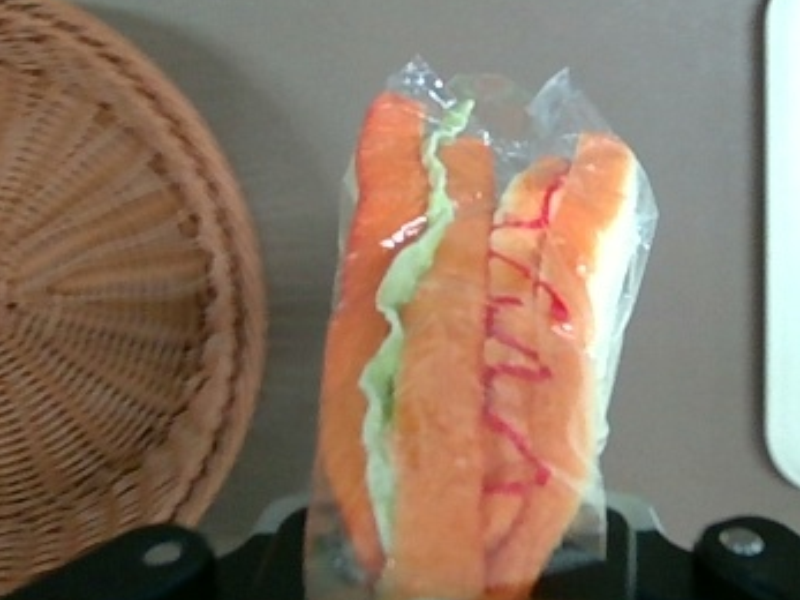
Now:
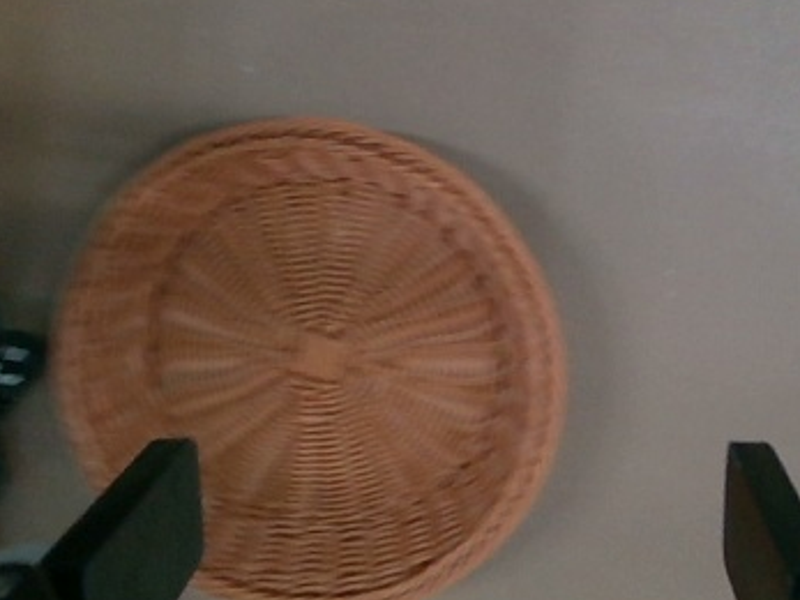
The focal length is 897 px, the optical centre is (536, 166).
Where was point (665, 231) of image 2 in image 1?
[385, 65]
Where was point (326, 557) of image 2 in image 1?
[10, 561]
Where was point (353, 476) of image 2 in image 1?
[40, 449]
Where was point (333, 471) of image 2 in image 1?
[12, 448]
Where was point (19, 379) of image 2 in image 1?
out of view
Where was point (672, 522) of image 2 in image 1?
hidden
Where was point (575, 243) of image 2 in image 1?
[276, 99]
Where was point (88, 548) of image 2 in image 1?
on the gripper
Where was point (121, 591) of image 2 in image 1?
on the gripper
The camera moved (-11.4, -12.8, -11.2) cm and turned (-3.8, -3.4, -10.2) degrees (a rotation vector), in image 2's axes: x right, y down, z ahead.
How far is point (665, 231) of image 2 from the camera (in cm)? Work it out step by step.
Match in image 1: (385, 65)
Lens distortion: small
Without the rotation = (385, 65) rotated by (3.8, 3.4, 10.2) degrees = (463, -15)
Disparity in y = -15 - 231 = -246 px
Pixels from centre = -15 - 166 = -181 px
Depth = (focal length × move down - pixels from centre × move ahead) / disparity = (897 × (-12.8) - (-181) × (-11.2)) / (-246) = (-11481.6 - 2027.2) / (-246) = -13508.8 / (-246) = 54.9 cm
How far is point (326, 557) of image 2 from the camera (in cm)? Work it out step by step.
Match in image 1: (10, 561)
Lens distortion: small
Without the rotation = (10, 561) rotated by (3.8, 3.4, 10.2) degrees = (37, 392)
Disparity in x = 37 - 326 = -289 px
Pixels from centre = 37 - 536 = -499 px
Depth = (focal length × move right - pixels from centre × move ahead) / disparity = (897 × (-11.4) - (-499) × (-11.2)) / (-289) = (-10225.8 - 5588.8) / (-289) = -15814.6 / (-289) = 54.7 cm
